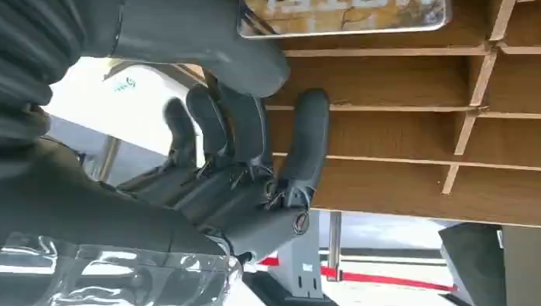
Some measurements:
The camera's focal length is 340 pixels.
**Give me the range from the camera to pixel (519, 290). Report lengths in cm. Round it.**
approx. 26 cm

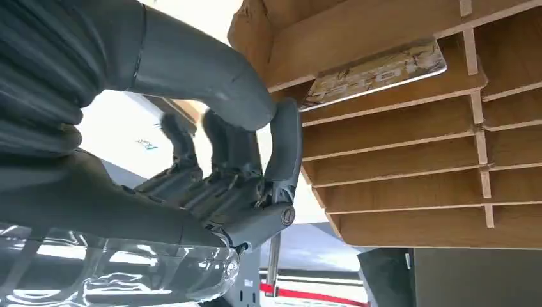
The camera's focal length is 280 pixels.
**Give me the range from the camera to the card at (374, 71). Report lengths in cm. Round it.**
approx. 11 cm

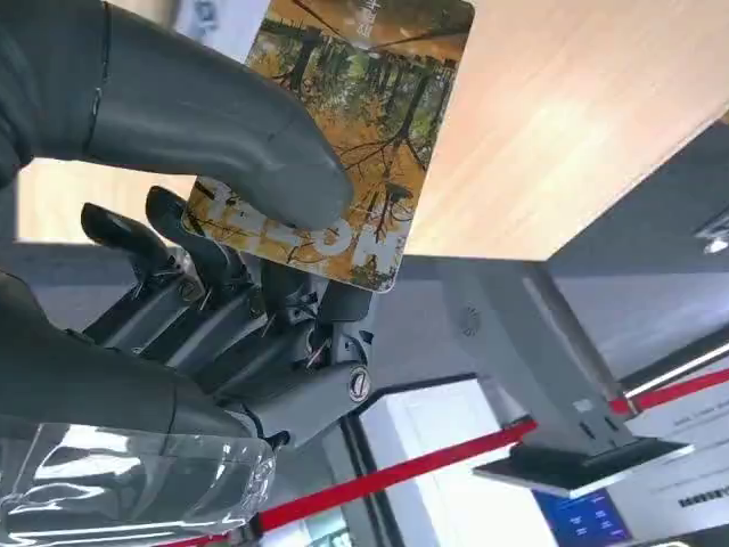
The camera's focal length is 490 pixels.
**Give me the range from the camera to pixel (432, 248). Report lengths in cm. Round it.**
approx. 56 cm

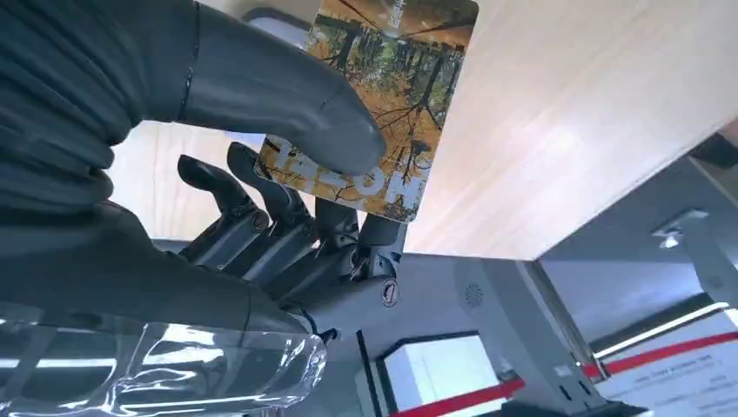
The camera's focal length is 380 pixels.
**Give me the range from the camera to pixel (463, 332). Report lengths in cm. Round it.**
approx. 377 cm

